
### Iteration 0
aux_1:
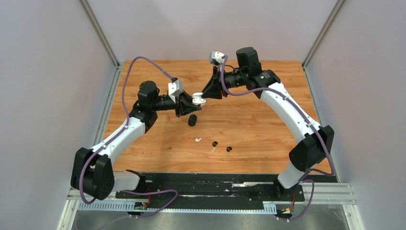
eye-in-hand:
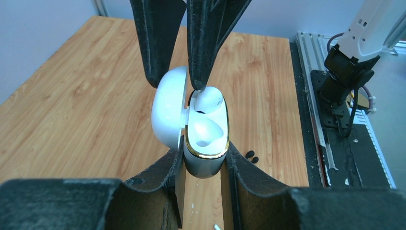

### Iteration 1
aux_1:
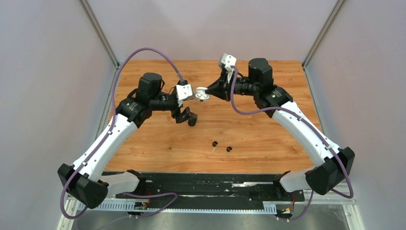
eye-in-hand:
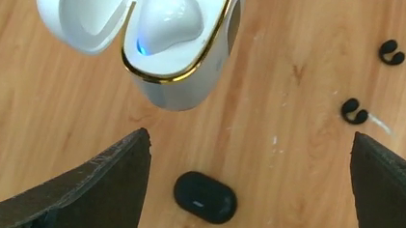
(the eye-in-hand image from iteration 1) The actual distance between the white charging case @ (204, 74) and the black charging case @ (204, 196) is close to 13 inches.
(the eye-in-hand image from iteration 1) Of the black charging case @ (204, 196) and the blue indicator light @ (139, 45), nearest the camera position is the blue indicator light.
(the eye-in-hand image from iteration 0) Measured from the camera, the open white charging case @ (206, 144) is 4 inches away.
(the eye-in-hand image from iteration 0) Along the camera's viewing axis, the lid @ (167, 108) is 4 inches out.
